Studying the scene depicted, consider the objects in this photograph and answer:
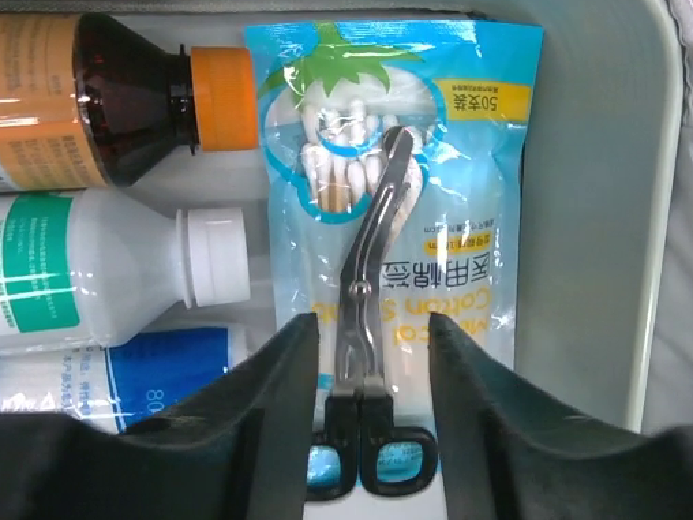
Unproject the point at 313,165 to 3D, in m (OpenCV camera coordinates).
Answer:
(-0.010, -0.030, 0.172)

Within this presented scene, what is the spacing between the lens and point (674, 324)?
144 millimetres

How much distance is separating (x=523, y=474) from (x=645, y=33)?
0.121 m

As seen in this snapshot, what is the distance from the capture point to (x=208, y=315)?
18.5cm

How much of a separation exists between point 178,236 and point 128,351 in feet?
0.134

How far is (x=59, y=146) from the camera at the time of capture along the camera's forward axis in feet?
0.430

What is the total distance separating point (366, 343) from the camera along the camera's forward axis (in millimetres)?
193

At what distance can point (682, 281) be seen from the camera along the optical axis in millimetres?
139

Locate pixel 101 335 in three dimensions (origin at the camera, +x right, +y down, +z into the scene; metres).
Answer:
(-0.065, 0.020, 0.146)

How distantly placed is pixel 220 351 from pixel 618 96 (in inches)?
5.47

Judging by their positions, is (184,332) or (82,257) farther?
(184,332)

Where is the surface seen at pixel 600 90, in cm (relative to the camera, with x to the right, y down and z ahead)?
(7.3, -4.9, 15.0)

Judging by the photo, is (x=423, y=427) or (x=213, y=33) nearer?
(x=213, y=33)

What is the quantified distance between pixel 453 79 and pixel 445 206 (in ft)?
0.136

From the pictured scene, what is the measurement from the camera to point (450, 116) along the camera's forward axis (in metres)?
0.175

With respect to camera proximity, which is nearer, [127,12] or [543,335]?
[127,12]

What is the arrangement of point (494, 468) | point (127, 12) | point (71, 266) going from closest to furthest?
point (494, 468) → point (71, 266) → point (127, 12)

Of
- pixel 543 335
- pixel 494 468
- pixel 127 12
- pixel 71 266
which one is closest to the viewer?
pixel 494 468

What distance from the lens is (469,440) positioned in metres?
0.081

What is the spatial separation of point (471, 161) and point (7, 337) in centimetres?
14.4

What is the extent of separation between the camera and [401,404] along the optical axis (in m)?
0.205

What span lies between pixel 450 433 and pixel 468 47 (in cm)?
12.3

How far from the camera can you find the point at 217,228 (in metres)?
0.155
